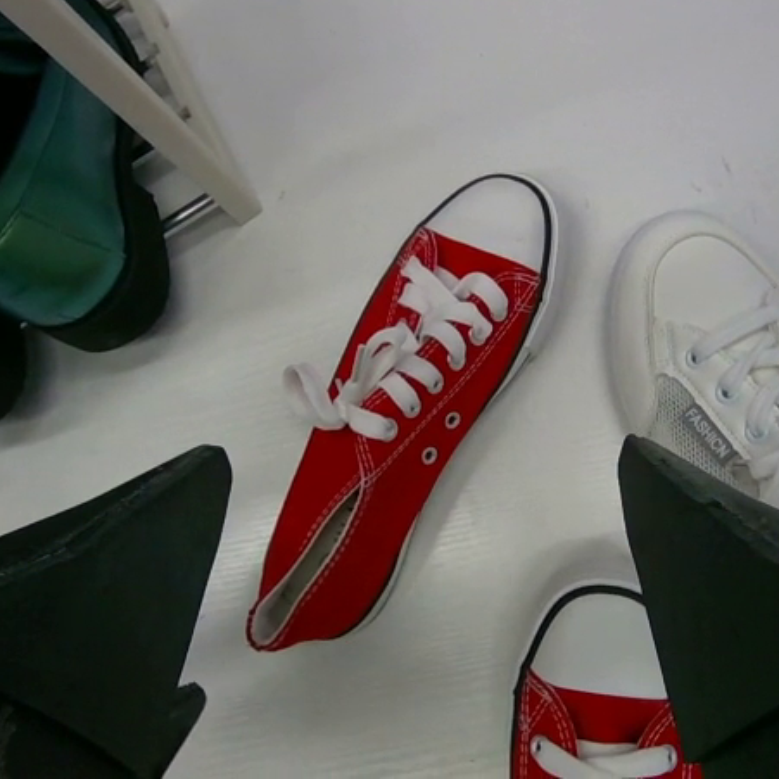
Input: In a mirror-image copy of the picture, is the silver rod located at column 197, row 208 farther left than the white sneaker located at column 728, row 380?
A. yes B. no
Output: B
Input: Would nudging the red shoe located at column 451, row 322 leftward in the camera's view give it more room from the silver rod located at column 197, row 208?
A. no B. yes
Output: A
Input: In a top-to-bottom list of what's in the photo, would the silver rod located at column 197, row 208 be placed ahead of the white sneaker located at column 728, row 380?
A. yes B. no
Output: A
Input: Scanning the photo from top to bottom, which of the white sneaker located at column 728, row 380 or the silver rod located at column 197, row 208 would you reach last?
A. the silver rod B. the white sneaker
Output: B
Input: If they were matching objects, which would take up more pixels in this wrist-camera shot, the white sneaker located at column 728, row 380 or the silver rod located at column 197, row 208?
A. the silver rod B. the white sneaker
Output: B
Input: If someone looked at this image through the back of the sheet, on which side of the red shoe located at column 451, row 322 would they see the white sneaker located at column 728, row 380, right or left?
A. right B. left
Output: B
